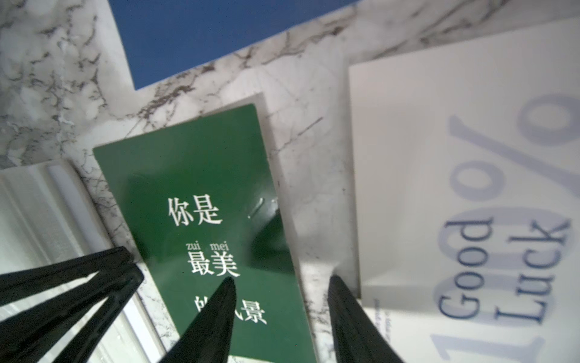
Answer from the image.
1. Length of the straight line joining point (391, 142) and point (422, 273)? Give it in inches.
2.0 inches
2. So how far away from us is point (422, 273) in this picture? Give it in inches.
3.2 inches
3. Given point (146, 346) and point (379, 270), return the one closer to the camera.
Point (379, 270)
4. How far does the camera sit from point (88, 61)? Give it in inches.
3.7 inches
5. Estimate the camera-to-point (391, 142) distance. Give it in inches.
2.7 inches
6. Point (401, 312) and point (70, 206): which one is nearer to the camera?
Point (401, 312)
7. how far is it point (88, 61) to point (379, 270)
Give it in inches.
6.2 inches
